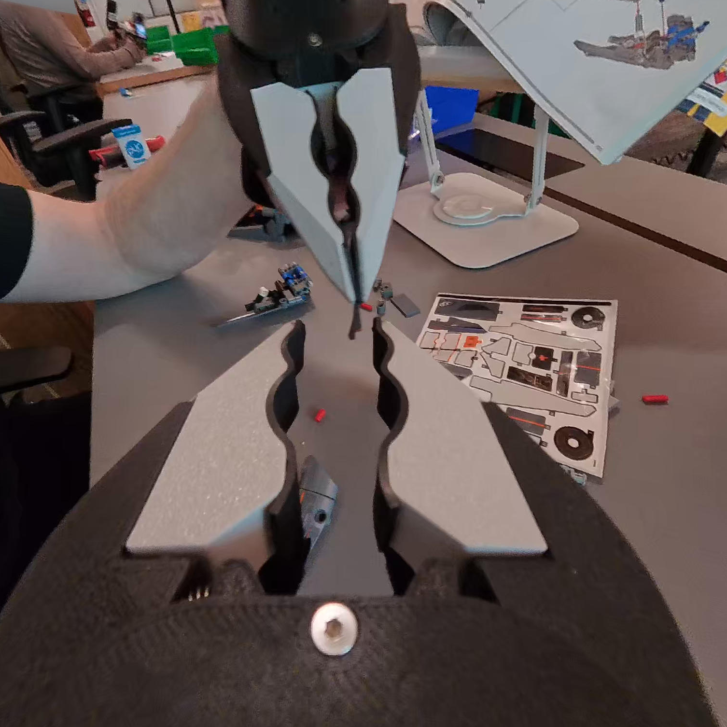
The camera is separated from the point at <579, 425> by 10.9 inches.
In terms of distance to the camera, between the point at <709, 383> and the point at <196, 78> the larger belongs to the point at <196, 78>.
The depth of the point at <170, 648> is 1.8 inches.
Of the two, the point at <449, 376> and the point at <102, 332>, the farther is the point at <102, 332>.
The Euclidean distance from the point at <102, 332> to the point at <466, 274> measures 15.6 inches.
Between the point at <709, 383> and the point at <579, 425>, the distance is 4.5 inches.
